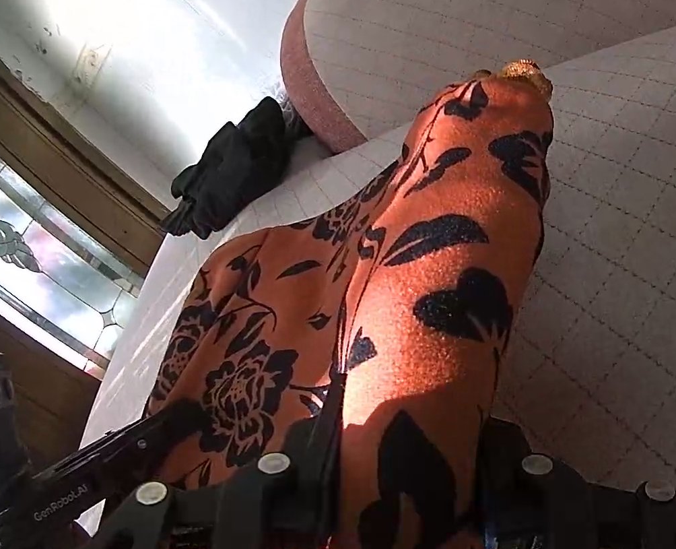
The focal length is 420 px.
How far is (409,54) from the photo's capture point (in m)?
0.449

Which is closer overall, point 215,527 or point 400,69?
point 215,527

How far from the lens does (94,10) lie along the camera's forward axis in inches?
31.06

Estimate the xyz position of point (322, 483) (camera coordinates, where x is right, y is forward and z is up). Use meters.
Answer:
(-0.004, 0.076, -0.042)

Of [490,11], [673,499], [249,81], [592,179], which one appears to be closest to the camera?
[673,499]

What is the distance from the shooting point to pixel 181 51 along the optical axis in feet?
2.857

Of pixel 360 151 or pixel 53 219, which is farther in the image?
pixel 53 219

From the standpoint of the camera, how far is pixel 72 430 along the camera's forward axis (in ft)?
3.042

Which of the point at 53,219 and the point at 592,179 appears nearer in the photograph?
the point at 592,179

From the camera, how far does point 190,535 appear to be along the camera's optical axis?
66mm

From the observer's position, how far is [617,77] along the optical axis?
12.12 inches

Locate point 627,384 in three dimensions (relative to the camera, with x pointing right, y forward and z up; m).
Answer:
(0.149, 0.172, -0.059)

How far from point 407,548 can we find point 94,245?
1.305m

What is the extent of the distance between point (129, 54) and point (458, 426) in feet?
3.922

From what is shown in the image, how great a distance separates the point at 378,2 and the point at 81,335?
44.44 inches

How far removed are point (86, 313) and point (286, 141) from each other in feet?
2.818

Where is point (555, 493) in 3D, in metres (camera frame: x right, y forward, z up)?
(0.040, 0.063, -0.042)

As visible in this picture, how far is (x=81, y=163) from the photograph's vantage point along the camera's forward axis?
3.572ft

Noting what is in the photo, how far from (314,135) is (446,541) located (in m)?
0.630

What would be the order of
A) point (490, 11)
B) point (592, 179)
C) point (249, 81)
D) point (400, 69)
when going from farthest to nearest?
1. point (249, 81)
2. point (400, 69)
3. point (490, 11)
4. point (592, 179)

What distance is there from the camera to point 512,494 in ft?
0.226

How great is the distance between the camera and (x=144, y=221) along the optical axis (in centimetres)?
124.9

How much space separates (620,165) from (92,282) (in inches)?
50.52
